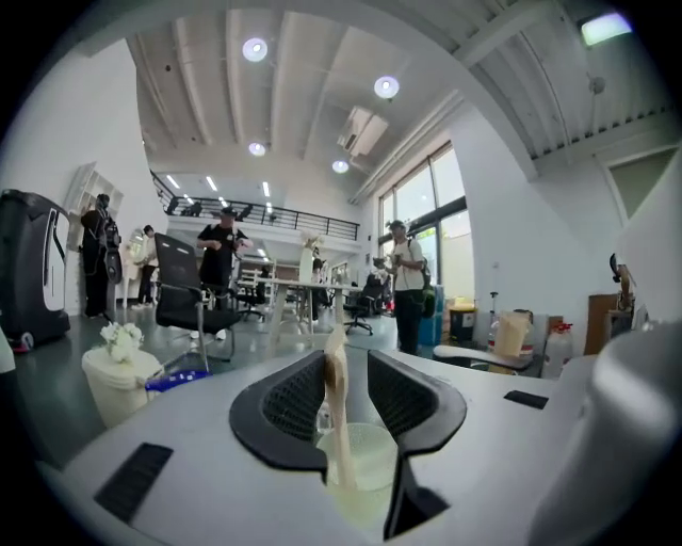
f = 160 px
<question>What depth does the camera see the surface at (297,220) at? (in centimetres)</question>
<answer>576.8 centimetres.</answer>
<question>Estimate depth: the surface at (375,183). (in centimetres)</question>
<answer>517.1 centimetres.</answer>
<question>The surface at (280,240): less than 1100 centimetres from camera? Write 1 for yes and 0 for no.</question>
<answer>1</answer>
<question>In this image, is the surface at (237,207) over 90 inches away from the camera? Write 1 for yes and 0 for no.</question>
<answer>1</answer>
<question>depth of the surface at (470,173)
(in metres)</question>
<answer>2.270 metres.</answer>
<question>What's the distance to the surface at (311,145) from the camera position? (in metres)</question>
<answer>4.890 metres.</answer>
